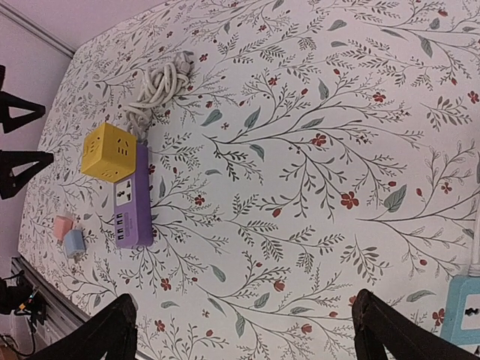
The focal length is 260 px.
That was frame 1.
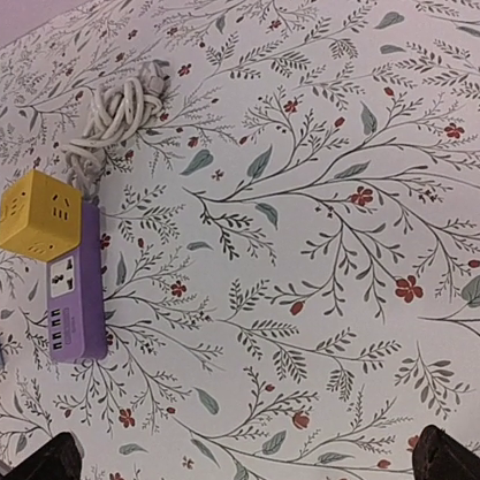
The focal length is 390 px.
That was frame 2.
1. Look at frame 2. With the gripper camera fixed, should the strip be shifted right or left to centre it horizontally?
Right.
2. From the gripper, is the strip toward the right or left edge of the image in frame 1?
Left.
